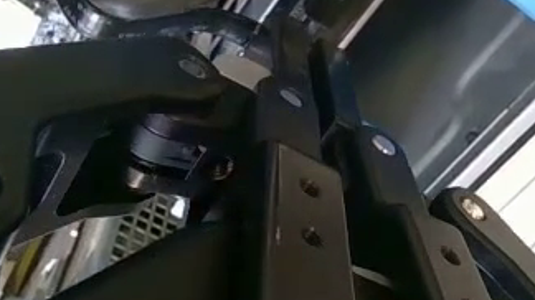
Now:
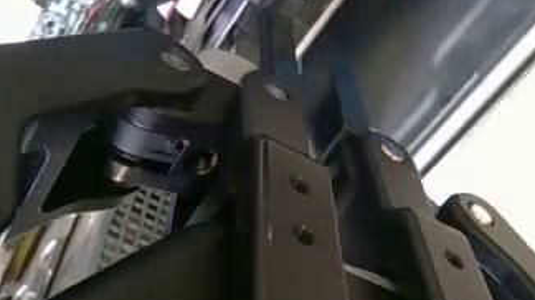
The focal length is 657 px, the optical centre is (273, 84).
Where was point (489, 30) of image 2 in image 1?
[519, 59]
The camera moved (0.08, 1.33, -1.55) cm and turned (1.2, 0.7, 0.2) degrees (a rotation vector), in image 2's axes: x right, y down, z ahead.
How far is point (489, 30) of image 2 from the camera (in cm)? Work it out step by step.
In image 1: (519, 59)
Lens distortion: small
With the camera's turn undone = (519, 59) rotated by (-1.2, -0.7, -0.2) degrees = (510, 72)
Disparity in y = 72 - 30 = 42 px
Pixels from centre = 72 - 84 = -12 px
Depth = (focal length × move down - pixels from centre × move ahead) / disparity = (657 × 1.33 - (-12) × (-1.55)) / 42 = (873.81 - 18.6) / 42 = 855.21 / 42 = 20.4 cm
